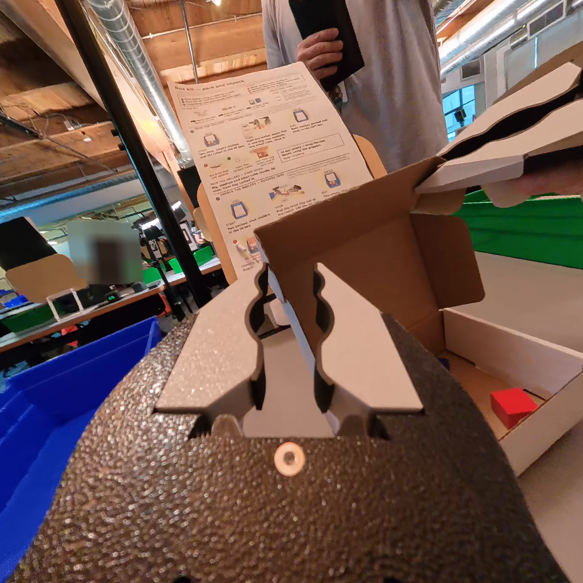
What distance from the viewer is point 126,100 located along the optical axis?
335.6 cm

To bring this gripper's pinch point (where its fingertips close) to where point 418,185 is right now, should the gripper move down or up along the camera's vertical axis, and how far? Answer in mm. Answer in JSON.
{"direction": "up", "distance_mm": 71}

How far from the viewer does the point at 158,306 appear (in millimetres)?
2027

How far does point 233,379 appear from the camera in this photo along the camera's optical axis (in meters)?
0.070

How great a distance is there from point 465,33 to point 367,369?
726.4 cm

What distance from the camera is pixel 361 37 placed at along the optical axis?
609mm

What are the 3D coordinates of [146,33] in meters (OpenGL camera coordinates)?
(-1.858, 3.313, -3.141)

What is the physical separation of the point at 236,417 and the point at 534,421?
0.176 metres

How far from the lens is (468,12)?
4391mm

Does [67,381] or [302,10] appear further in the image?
[302,10]

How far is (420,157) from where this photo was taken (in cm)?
71.1

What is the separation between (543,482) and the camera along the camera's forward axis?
152 mm

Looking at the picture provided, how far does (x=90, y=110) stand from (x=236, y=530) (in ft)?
20.354

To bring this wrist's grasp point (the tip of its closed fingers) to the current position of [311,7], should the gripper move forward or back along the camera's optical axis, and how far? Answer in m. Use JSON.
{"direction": "forward", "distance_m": 0.391}

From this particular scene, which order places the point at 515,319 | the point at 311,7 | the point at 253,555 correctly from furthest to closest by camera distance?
the point at 311,7 → the point at 515,319 → the point at 253,555

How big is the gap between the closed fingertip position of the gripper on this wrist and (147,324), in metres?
0.367

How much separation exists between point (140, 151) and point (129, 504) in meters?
0.830

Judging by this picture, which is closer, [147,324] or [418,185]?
[418,185]

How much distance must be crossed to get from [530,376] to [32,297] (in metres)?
2.165

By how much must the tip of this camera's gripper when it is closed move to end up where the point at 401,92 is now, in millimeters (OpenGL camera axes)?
(289, 508, -491)

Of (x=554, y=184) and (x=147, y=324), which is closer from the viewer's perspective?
(x=554, y=184)

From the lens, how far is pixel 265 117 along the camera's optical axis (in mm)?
468

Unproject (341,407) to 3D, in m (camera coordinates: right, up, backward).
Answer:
(0.014, -0.034, -0.071)

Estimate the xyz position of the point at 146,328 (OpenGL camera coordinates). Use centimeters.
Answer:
(-24.7, -6.3, -41.7)

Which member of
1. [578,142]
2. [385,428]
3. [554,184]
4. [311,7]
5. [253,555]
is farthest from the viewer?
[311,7]

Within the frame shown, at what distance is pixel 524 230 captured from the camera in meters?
0.388

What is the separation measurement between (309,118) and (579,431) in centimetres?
54.9
